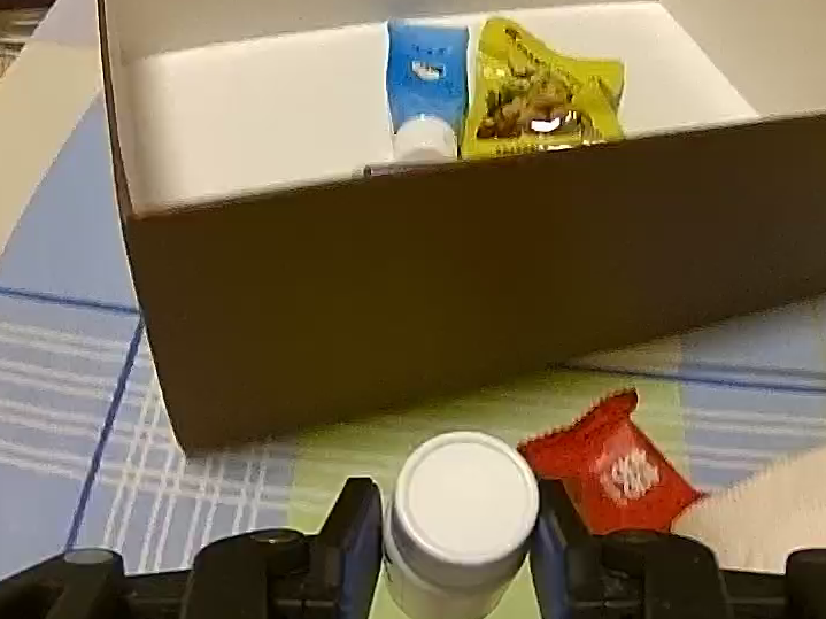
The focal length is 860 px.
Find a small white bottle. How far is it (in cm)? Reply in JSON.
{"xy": [464, 502], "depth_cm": 13.5}
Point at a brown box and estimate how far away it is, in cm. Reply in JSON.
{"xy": [751, 139], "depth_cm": 26.4}
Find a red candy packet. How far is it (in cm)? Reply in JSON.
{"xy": [617, 476], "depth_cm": 28.4}
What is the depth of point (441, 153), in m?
0.369
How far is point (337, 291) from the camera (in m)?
0.249
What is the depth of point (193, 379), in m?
0.258
